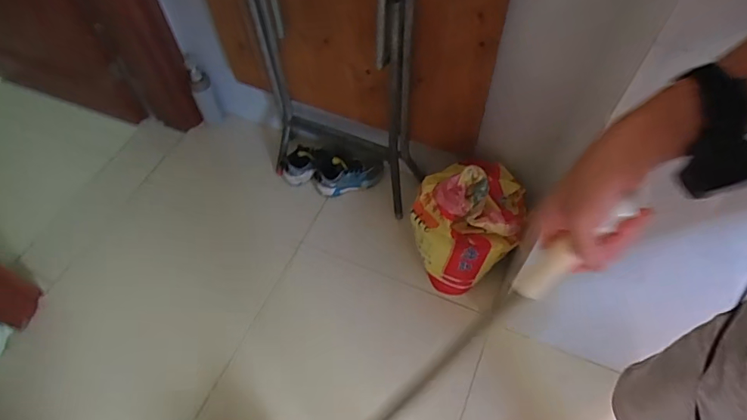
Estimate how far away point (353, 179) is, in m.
1.40
